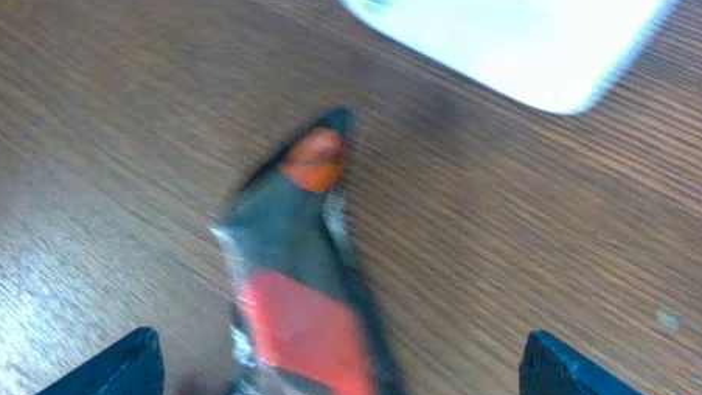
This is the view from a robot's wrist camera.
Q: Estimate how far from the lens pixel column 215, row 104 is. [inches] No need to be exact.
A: 8 in
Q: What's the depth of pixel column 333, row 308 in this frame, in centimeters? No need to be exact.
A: 16 cm
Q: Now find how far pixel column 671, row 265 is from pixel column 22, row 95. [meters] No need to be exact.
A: 0.26 m
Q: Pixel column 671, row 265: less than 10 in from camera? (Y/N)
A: Y
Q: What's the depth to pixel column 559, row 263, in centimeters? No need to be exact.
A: 17 cm
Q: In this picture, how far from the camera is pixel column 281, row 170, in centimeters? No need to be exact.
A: 15 cm
